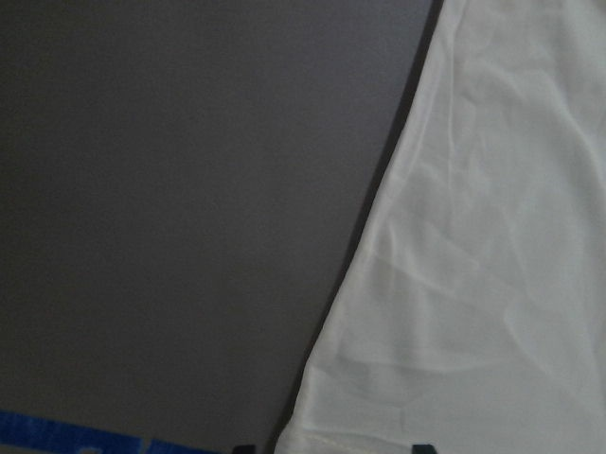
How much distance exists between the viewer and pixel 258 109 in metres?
0.160

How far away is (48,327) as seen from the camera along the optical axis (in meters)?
0.141

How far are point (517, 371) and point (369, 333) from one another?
3.01 inches

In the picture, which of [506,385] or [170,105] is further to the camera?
[506,385]

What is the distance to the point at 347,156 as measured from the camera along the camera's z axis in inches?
6.68

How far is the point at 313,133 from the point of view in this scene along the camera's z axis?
16.6 cm

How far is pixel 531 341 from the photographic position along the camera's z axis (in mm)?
198

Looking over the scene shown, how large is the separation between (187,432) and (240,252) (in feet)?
0.214

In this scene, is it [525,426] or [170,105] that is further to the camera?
[525,426]

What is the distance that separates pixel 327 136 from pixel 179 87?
56 mm

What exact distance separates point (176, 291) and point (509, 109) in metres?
0.157

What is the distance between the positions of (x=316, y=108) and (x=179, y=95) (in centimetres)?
5.0

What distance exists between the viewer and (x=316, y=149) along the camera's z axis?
166 millimetres

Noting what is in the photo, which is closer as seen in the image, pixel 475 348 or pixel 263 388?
pixel 263 388

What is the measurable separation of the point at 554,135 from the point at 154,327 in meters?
0.186

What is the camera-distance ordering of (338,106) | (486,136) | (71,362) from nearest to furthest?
(71,362)
(338,106)
(486,136)

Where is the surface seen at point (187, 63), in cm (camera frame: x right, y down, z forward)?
(-4.0, -5.7, 15.2)

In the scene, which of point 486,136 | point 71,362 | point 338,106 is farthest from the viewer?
point 486,136

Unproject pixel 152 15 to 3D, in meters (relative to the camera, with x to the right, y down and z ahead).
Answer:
(-0.051, -0.073, 0.149)

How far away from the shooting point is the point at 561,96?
0.648ft

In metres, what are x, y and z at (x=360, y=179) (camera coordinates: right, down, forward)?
(0.022, -0.020, 0.172)

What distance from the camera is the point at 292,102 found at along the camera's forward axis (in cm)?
16.3

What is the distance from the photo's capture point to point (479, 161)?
0.188m
